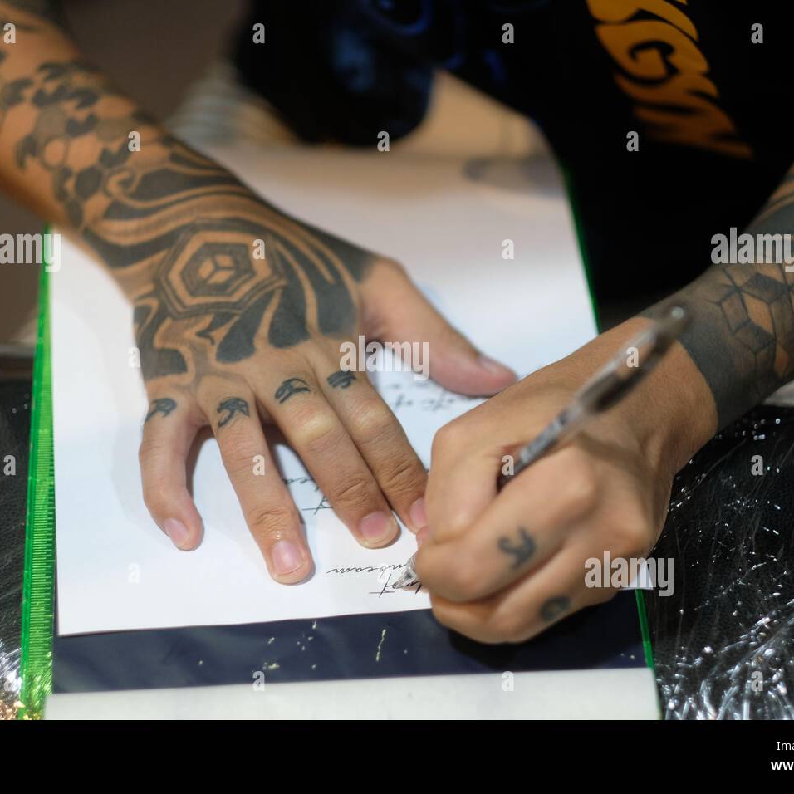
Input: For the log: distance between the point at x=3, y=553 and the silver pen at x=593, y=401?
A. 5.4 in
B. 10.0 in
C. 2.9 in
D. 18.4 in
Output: B
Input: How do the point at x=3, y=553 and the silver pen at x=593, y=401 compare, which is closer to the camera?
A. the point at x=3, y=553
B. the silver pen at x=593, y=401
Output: B
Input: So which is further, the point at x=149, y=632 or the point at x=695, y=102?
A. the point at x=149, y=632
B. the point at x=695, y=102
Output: B
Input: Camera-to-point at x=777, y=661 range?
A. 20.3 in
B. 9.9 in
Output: A
